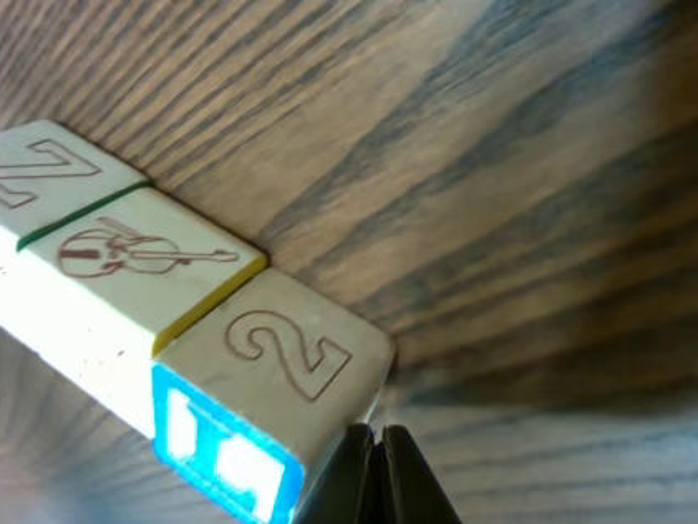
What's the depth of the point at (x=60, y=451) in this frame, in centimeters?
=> Roughly 24 cm.
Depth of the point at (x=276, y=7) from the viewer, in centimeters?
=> 8 cm, roughly.
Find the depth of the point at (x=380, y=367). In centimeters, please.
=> 10 cm or so.
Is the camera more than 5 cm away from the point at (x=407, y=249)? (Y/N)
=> Y
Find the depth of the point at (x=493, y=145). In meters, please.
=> 0.07 m from the camera.
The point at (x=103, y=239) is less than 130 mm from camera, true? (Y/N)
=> Y
